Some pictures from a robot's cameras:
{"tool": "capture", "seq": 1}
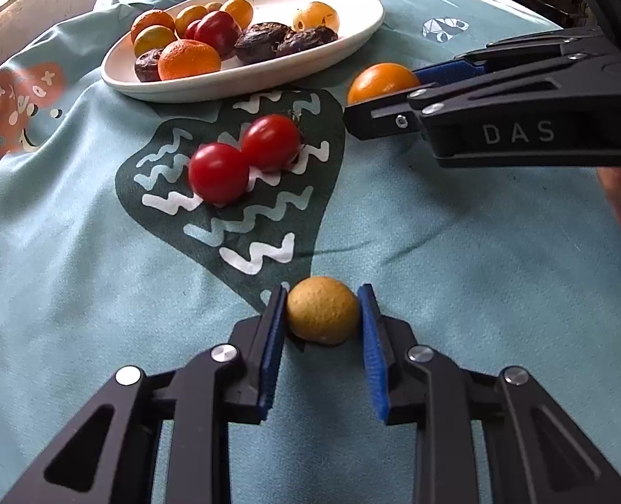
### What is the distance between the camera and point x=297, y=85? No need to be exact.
The distance between the lens and point x=297, y=85 is 19 cm.

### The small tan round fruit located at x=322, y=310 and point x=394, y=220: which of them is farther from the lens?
Between point x=394, y=220 and the small tan round fruit located at x=322, y=310, the one that lies farther from the camera is point x=394, y=220.

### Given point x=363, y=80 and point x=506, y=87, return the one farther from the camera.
Given point x=363, y=80 and point x=506, y=87, the farther one from the lens is point x=363, y=80.

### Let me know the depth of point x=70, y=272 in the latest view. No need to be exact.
The range from the camera to point x=70, y=272 in the latest view is 14 cm.

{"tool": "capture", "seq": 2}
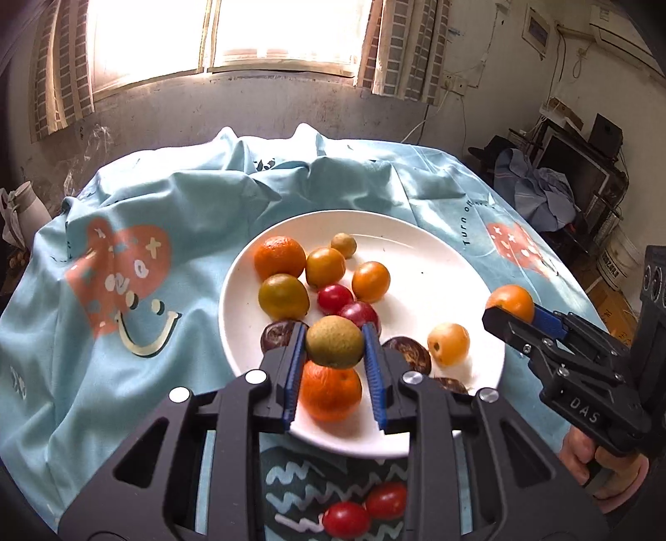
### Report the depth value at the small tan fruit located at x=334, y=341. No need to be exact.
The picture puts the small tan fruit located at x=334, y=341 at a depth of 11 cm.

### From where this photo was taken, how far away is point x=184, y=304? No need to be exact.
The distance from the camera to point x=184, y=304 is 21 cm.

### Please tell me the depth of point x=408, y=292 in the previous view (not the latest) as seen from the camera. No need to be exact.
Looking through the camera, point x=408, y=292 in the previous view (not the latest) is about 13 cm away.

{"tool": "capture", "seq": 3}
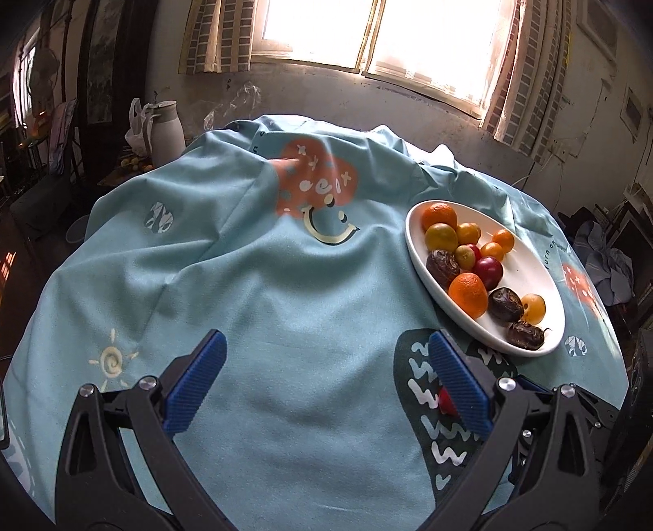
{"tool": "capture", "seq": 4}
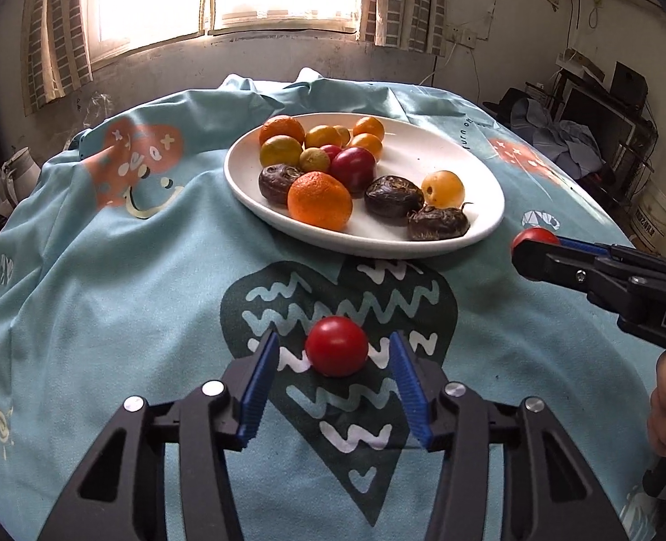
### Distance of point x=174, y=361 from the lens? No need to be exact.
The depth at point x=174, y=361 is 13 cm.

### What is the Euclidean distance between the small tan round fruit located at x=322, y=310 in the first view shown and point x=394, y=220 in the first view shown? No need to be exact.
The segment joining the small tan round fruit located at x=322, y=310 in the first view shown and point x=394, y=220 in the first view shown has a length of 6 cm.

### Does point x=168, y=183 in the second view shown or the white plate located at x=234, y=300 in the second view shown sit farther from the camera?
Seen from the camera, of point x=168, y=183 in the second view shown and the white plate located at x=234, y=300 in the second view shown the further one is point x=168, y=183 in the second view shown.

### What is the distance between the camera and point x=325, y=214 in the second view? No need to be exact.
Looking through the camera, point x=325, y=214 in the second view is about 29 cm away.

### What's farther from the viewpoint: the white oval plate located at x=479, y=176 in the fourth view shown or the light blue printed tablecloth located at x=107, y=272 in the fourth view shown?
Between the white oval plate located at x=479, y=176 in the fourth view shown and the light blue printed tablecloth located at x=107, y=272 in the fourth view shown, the more distant from the lens is the white oval plate.

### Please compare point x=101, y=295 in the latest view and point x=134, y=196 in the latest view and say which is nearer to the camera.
Measured from the camera, the closer of point x=101, y=295 in the latest view and point x=134, y=196 in the latest view is point x=101, y=295 in the latest view.

